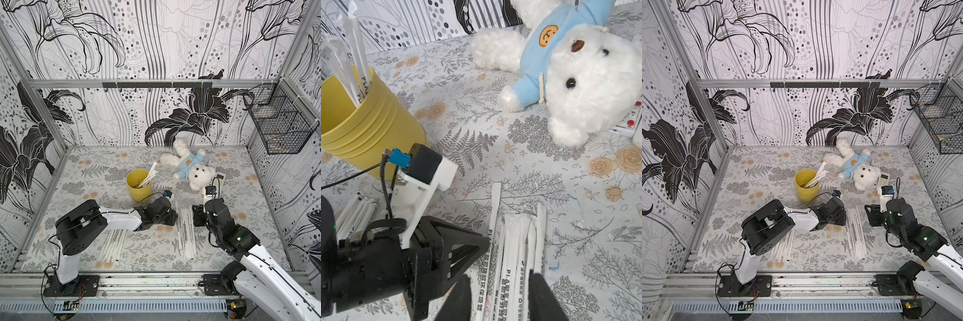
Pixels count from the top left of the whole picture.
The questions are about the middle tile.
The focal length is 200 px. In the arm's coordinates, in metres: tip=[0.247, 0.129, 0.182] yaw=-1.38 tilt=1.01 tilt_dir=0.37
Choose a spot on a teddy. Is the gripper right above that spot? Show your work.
Teddy: at (587, 79)
Where the gripper would land: (540, 290)
Error right in the image ≈ 0.086 m
Error up in the image ≈ 0.201 m
Image right, in the arm's axes = (cos(yaw), sin(yaw)) = (cos(-1.38), sin(-1.38)) = (0.190, -0.982)
Image up, in the arm's axes = (-sin(yaw), cos(yaw)) = (0.982, 0.190)
Move = error right × image right + error up × image up = 0.086 × (0.190, -0.982) + 0.201 × (0.982, 0.190) = (0.214, -0.046) m
Target = tip + move = (0.247, 0.129) + (0.214, -0.046) = (0.461, 0.083) m
Distance to move = √(0.214² + (-0.046)²) = 0.219 m
Lined up (within 0.02 m)? 0.219 ≥ 0.02, so no
